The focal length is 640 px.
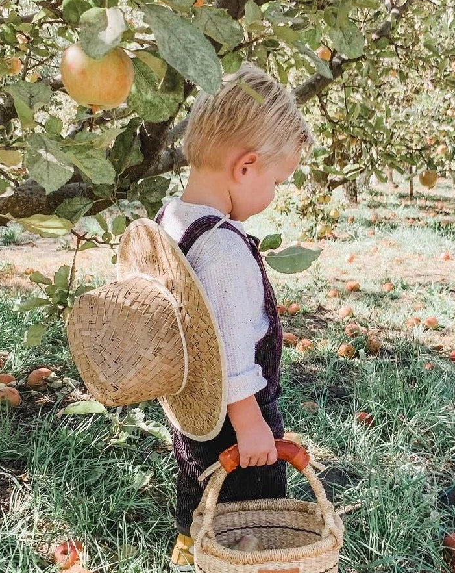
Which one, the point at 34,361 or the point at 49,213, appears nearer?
the point at 49,213

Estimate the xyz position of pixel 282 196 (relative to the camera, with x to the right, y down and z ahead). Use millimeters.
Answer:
(445, -726, 5197)

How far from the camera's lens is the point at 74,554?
163 cm

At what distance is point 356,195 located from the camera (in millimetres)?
8608

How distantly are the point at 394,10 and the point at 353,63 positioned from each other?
0.60 meters

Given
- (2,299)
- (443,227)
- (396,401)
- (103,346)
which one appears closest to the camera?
(103,346)

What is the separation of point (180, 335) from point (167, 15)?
756 millimetres

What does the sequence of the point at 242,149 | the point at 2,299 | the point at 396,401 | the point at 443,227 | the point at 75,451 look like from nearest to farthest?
the point at 242,149 < the point at 75,451 < the point at 396,401 < the point at 2,299 < the point at 443,227

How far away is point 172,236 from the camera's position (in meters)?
1.43

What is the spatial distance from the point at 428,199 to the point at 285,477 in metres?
9.76

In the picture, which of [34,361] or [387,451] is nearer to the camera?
[387,451]

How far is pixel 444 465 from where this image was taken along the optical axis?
2202mm

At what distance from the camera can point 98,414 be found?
7.46ft

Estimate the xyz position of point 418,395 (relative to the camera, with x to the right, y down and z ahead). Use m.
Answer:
(0.79, 0.45, 2.57)

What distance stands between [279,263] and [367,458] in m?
1.18

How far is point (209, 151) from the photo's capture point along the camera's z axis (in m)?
1.51

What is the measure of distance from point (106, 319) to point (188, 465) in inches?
22.8

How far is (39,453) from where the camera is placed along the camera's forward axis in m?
1.98

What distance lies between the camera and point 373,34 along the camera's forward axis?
9.28 ft

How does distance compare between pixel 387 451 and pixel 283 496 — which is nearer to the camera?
pixel 283 496

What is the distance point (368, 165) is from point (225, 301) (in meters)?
1.21

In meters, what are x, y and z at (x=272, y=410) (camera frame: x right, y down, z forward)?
(0.12, 0.32, 1.62)

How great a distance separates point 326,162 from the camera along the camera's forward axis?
7.95 ft
